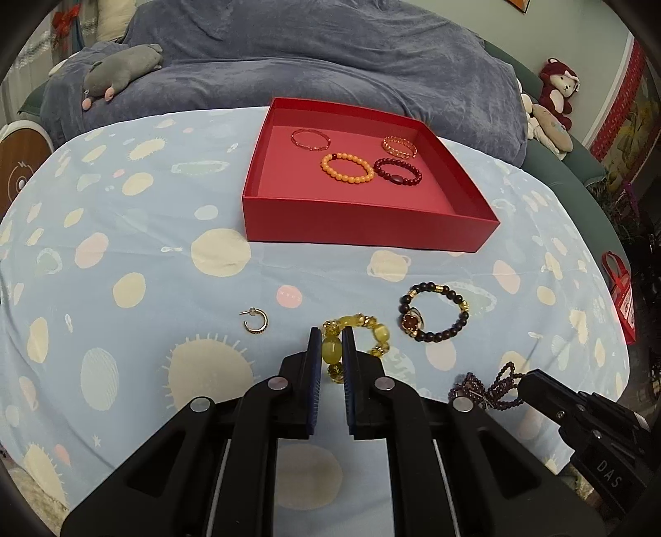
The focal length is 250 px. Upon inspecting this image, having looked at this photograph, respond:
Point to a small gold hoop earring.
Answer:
[254, 322]

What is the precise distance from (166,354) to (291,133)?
322mm

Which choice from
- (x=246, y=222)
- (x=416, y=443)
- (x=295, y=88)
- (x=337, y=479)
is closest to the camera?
(x=416, y=443)

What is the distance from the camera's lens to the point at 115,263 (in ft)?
0.551

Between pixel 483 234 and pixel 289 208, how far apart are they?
19.1cm

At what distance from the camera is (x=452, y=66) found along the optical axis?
863mm

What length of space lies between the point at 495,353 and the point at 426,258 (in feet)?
0.374

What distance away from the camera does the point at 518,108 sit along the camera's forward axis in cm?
87.6

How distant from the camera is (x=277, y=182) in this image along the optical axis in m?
0.259

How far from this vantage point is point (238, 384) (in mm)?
144

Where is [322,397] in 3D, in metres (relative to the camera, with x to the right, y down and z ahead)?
(-0.006, 0.084, 0.150)

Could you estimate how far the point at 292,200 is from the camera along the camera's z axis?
17.4 centimetres

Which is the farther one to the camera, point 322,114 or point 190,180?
point 322,114

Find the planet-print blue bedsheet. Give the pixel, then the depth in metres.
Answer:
[124,231], 0.188 metres

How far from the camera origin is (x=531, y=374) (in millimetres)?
112

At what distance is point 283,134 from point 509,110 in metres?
1.282

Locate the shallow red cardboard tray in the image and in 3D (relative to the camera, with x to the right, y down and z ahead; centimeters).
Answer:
(364, 231), at (2.7, -3.0, 21.0)

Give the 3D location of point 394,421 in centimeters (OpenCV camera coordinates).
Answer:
(1.8, 4.3, 6.0)

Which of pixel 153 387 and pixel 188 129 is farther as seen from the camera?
pixel 188 129

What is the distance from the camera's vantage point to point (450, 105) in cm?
80.2
